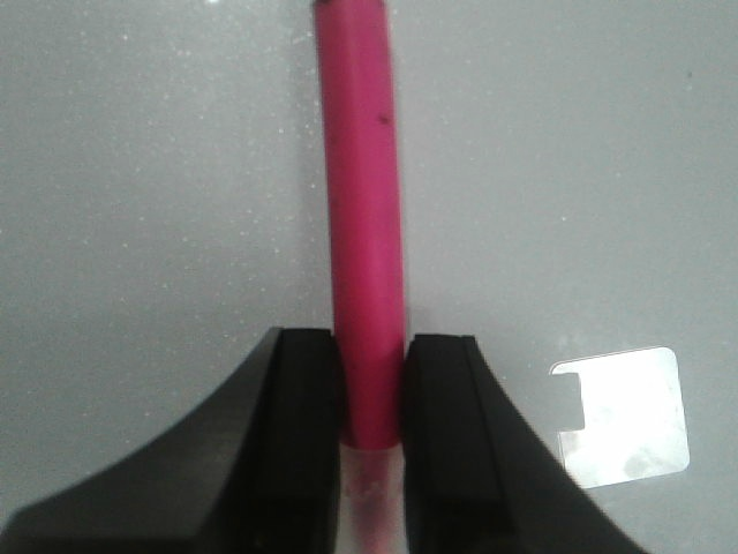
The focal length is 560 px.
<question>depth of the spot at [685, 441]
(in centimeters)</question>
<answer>12.6 cm</answer>
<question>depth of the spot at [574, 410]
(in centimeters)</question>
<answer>12.5 cm</answer>
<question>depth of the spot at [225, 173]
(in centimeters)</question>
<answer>11.7 cm</answer>
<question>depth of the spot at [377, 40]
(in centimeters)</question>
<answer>10.5 cm</answer>
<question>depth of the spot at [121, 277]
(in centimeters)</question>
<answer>11.8 cm</answer>
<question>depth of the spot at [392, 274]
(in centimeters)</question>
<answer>10.9 cm</answer>
